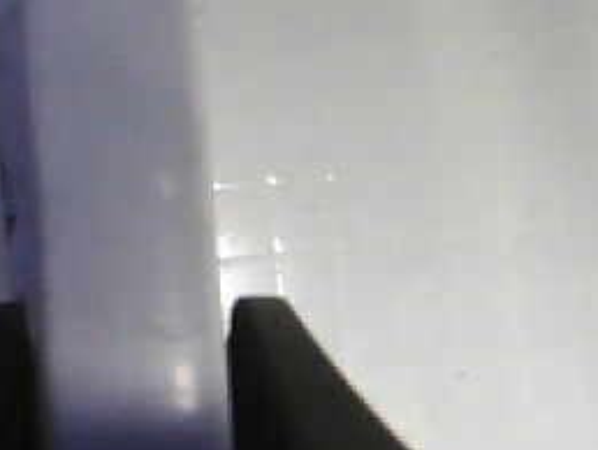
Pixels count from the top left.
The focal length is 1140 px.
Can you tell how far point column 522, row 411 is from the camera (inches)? About 13.1 in
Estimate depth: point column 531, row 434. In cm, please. About 33.4 cm
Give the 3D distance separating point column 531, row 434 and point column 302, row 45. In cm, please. About 12.2 cm
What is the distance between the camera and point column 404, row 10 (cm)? About 32.5 cm
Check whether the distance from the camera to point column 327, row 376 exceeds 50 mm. Yes
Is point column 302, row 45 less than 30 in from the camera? Yes
